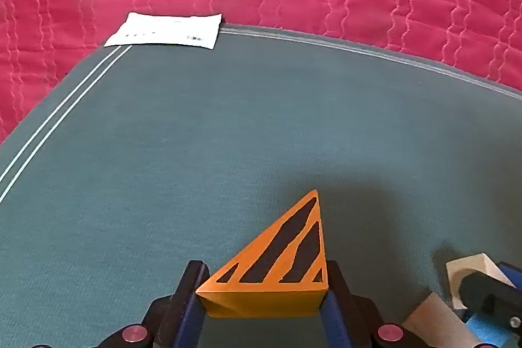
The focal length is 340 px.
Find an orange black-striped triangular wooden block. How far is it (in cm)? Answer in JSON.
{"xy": [277, 276], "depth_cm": 10.1}
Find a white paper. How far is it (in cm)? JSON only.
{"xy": [140, 28], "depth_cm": 41.2}
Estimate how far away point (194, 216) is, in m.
0.206
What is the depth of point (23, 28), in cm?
46.4
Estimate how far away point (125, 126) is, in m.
0.263
